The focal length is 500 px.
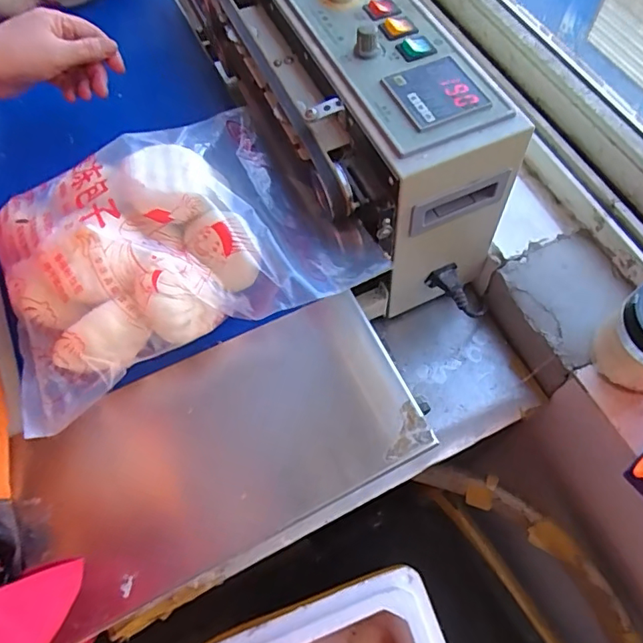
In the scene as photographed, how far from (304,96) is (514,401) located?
0.40m

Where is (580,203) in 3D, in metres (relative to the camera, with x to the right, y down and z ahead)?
(0.311, -0.141, 0.573)

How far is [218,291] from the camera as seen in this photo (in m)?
0.40

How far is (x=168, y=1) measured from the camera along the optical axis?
70.4 centimetres

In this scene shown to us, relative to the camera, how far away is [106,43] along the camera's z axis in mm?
508

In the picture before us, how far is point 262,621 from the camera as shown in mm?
549

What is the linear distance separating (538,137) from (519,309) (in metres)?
0.24

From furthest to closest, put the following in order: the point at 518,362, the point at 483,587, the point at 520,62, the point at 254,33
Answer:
the point at 483,587
the point at 520,62
the point at 518,362
the point at 254,33

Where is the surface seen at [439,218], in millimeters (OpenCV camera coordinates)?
(111, -97, 460)

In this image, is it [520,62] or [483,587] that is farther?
[483,587]

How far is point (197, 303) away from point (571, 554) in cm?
50.4

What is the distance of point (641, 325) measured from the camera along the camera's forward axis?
41.9 centimetres

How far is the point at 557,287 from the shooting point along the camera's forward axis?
21.83 inches

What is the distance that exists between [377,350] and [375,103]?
21.3 cm

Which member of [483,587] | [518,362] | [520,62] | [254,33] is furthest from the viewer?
[483,587]

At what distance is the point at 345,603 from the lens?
546 millimetres

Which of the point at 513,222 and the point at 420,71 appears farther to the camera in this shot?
the point at 513,222

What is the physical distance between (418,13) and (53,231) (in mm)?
383

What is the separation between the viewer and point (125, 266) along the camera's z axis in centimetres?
38.8

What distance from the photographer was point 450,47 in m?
0.45

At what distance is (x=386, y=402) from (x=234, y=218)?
0.20 m

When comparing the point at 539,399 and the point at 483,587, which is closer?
the point at 539,399

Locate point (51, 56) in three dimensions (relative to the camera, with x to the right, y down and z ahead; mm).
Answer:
(-249, -247, 481)
